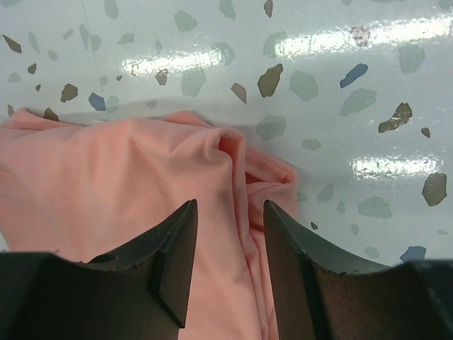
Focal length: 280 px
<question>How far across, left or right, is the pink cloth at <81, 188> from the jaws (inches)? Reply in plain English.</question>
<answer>With respect to the gripper tips, the lateral displacement of the pink cloth at <81, 188> is 4.0 in to the left.</answer>
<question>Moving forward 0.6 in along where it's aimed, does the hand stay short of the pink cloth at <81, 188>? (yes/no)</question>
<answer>Yes.</answer>
